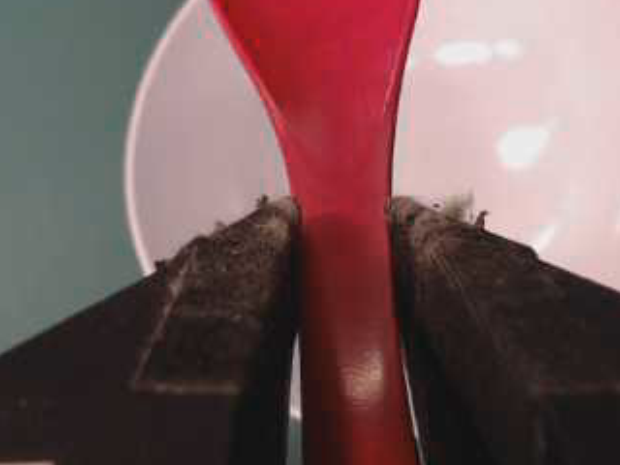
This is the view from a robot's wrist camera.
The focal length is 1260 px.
Tell me the distance from the viewpoint to the surface at (70, 295).
Options: 40 cm | 10 cm | 81 cm | 20 cm
=> 40 cm
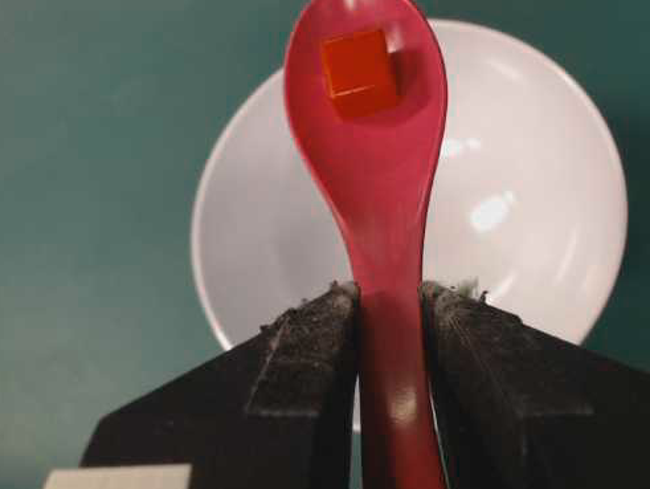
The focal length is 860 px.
Tell me the distance from the viewpoint to the surface at (137, 125).
Options: 85 cm | 41 cm
=> 41 cm
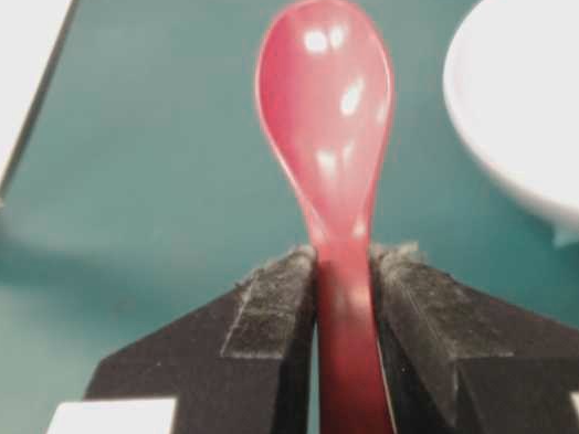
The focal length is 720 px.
Tell me the distance from the viewpoint to the surface at (7, 374).
Options: 18 cm | 6 cm | 33 cm | 10 cm
=> 33 cm
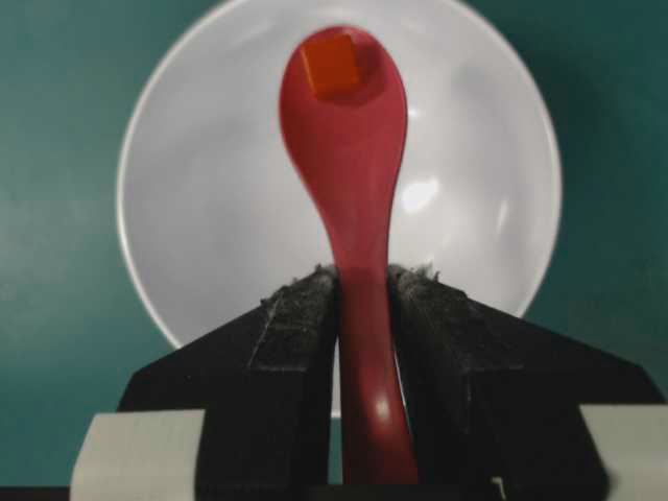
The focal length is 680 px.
Tell me the distance from the viewpoint to the bowl located at (198, 209).
Options: 16 cm | 26 cm | 44 cm
=> 26 cm
